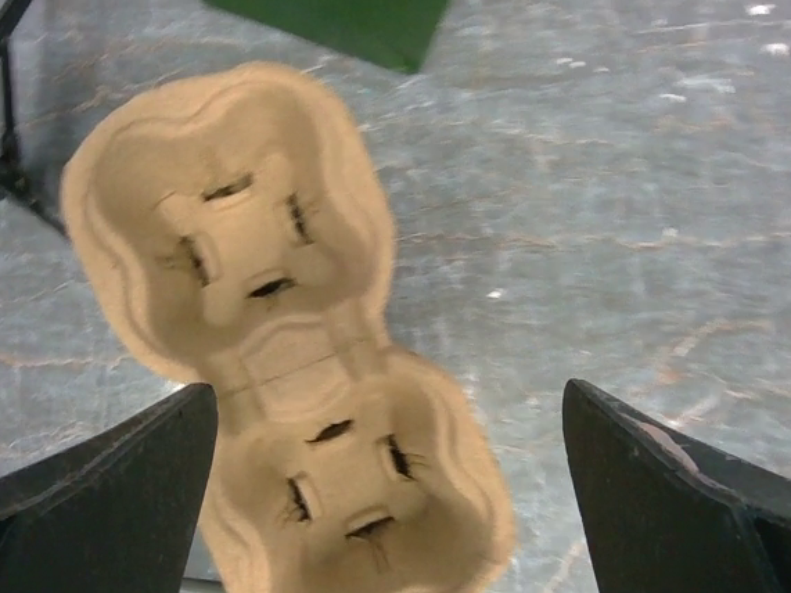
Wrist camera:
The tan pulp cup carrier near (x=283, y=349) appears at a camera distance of 8 inches.
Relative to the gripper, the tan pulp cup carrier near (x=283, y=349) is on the left.
